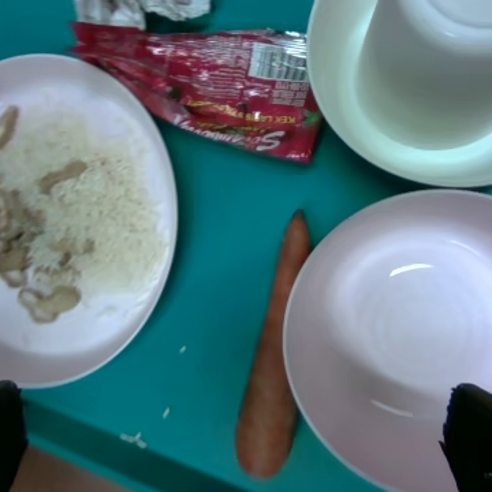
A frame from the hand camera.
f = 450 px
[request] Lateral shift needed to align the end effector with the red wrapper? (in cm)
[reply] 0.8 cm left
[request] From the fingertips, how far forward (along the gripper axis) is the red wrapper? (in cm)
[reply] approximately 17.5 cm
[request] wrist view, how much up or down to line the jaws with the red wrapper? (in cm)
[reply] 5.2 cm up
